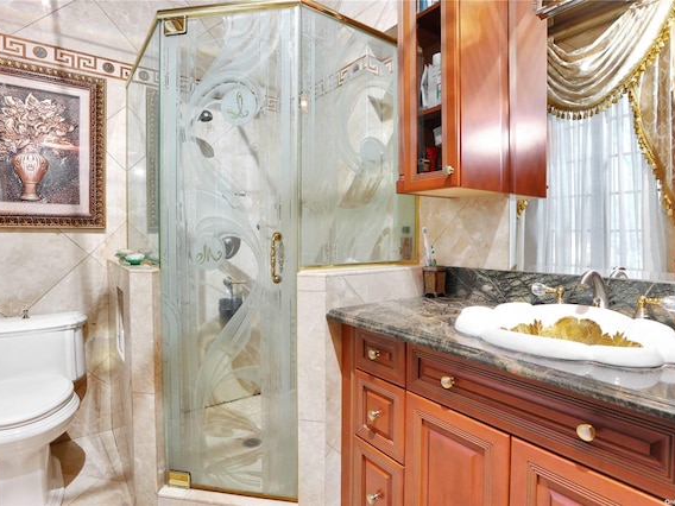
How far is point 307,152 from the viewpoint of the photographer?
1.39 metres

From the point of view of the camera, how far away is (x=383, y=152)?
5.27ft

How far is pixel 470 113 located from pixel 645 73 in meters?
0.49

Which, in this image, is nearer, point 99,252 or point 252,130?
point 252,130

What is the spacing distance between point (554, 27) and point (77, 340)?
2.48 meters

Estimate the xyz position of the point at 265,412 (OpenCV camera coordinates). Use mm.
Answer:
(-281, 622, 1424)

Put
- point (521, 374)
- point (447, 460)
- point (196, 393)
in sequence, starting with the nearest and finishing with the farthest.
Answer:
point (521, 374), point (447, 460), point (196, 393)

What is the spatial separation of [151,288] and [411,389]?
104 centimetres

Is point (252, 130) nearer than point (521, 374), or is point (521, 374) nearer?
point (521, 374)

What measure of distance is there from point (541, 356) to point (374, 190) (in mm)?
964

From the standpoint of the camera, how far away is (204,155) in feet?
4.63

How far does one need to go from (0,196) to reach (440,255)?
7.16 ft

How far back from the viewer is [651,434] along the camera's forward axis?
64 cm

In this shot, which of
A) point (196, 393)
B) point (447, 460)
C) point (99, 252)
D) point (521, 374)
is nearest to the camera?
point (521, 374)

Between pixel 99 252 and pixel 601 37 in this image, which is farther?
pixel 99 252

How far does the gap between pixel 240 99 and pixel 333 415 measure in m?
1.23

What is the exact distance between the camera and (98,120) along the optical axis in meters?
2.05

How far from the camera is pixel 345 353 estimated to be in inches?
53.7

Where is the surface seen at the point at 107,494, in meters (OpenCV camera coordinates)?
(-1.06, 1.12, 1.67)

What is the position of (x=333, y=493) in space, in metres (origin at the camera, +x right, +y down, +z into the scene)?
(-0.02, 0.89, 1.37)

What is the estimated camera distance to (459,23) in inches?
48.6

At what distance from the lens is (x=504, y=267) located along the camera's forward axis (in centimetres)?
145

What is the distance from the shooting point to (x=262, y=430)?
143cm
